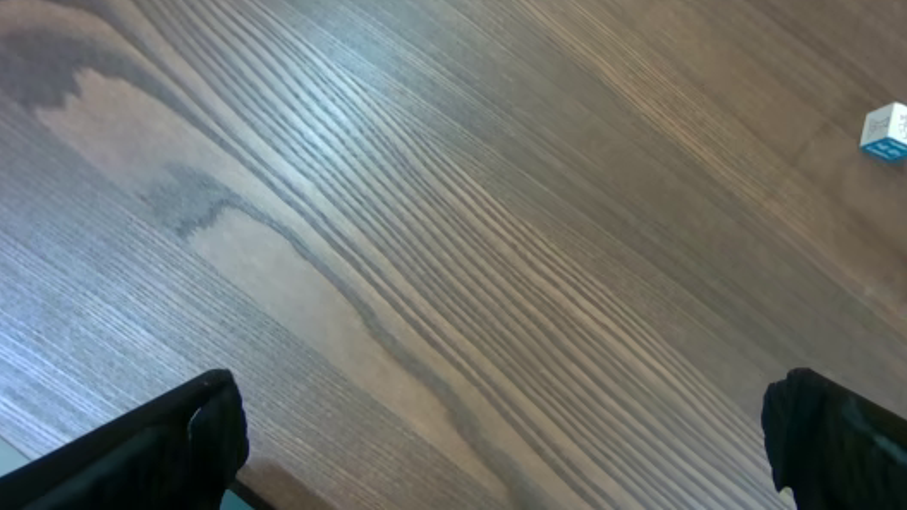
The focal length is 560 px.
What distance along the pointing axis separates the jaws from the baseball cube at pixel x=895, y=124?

13.0 in.

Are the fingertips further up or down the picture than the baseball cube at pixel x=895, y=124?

Down.

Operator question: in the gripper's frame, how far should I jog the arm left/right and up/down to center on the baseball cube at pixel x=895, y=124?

11.3 in right and 2.3 in down.

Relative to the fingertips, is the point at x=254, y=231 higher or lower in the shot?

Higher.

